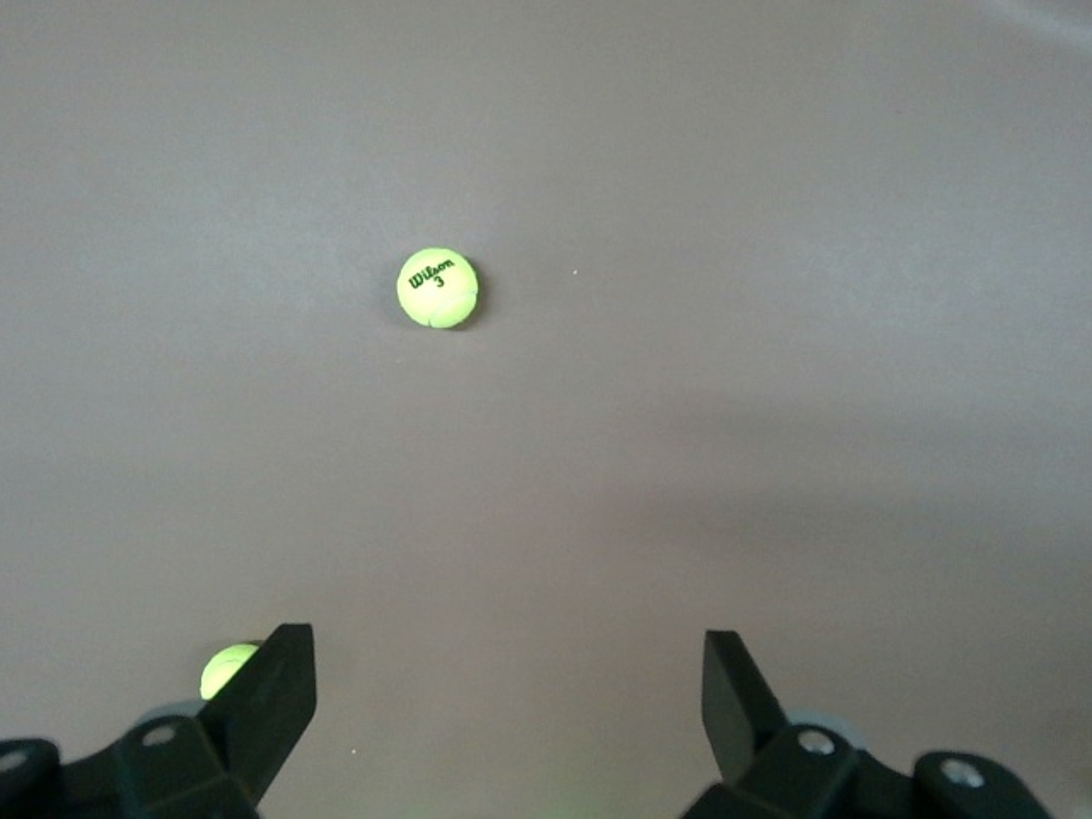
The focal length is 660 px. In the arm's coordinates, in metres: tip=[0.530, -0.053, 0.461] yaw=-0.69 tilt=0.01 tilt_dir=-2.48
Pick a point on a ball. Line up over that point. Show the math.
Ball: at (437, 280)
Where the gripper would land: (542, 433)
Error right in the picture ~ -0.083 m
Error up in the picture ~ 0.137 m
Picture right, in the arm's axes = (cos(yaw), sin(yaw)) = (cos(-0.69), sin(-0.69)) = (0.771, -0.637)
Picture up, in the arm's axes = (-sin(yaw), cos(yaw)) = (0.637, 0.771)
Move = error right * picture right + error up * picture up = -0.083 * (0.771, -0.637) + 0.137 * (0.637, 0.771) = (0.023, 0.158) m
New position = tip + move = (0.530, -0.053) + (0.023, 0.158) = (0.553, 0.105) m
Distance to move = sqrt(0.023**2 + 0.158**2) = 0.160 m
Already lined up (within 0.02 m)? 0.160 >= 0.02, so no
